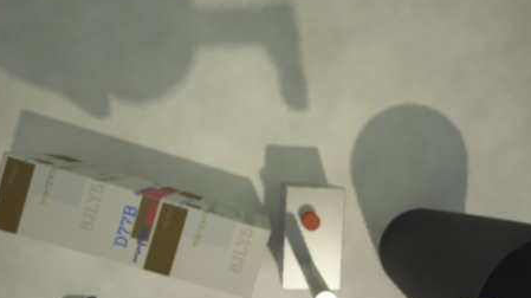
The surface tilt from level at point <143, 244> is 0°.
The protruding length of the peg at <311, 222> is 0.7 cm.
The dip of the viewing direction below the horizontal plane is 86°.
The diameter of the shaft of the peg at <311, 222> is 1.1 cm.
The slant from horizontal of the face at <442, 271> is 87°.
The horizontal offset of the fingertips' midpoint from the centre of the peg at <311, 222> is 3.0 cm.
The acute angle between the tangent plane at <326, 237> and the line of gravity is 90°.
